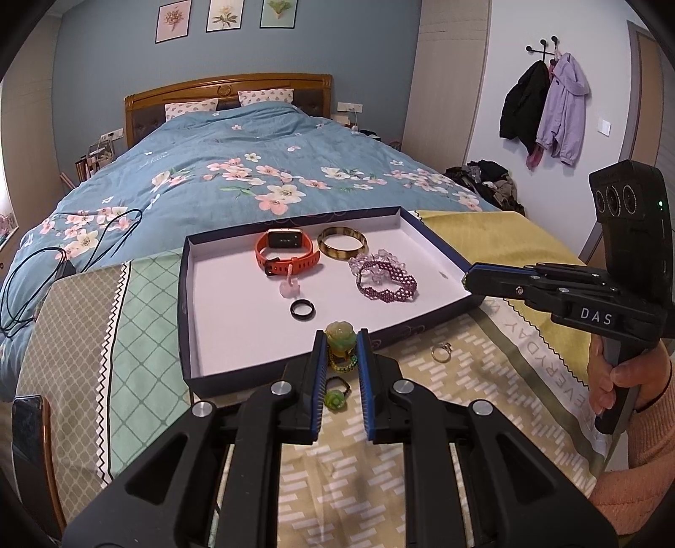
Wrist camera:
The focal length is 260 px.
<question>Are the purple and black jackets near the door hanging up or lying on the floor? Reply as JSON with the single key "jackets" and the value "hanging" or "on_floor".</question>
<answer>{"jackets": "hanging"}</answer>
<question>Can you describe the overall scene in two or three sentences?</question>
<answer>This is a bedroom with a wooden-headboard bed, floral bedding and three framed plant pictures on a blue-grey wall. In the foreground, a shallow box with a white inside and dark rim holds bracelets, a ring and a red-banded watch, with more small jewelry on the patterned cloth in front of it. A black gripper reaches in from the bottom, and a hand on the right holds another black gripper device.</answer>
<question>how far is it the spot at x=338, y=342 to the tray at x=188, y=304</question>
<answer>It comes to 16.7 cm.</answer>
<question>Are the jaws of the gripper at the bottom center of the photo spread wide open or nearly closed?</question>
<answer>The gripper's jaws are nearly closed, with a small greenish item at their tips.</answer>
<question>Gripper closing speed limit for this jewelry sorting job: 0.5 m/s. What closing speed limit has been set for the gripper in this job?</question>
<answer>The gripper's closing speed limit is 0.5 m/s.</answer>
